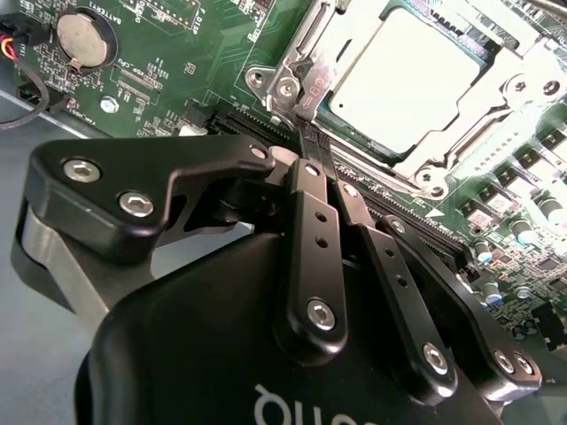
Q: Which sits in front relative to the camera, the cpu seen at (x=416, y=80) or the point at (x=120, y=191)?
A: point at (x=120, y=191)
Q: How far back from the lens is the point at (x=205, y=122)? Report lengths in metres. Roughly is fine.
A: 0.14
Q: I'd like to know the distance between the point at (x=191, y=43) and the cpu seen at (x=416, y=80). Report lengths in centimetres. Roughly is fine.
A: 9
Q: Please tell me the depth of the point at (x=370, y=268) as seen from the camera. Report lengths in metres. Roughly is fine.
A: 0.10
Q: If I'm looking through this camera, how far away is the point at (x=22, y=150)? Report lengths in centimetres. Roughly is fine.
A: 14
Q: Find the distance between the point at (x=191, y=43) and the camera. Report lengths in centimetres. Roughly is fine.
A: 14
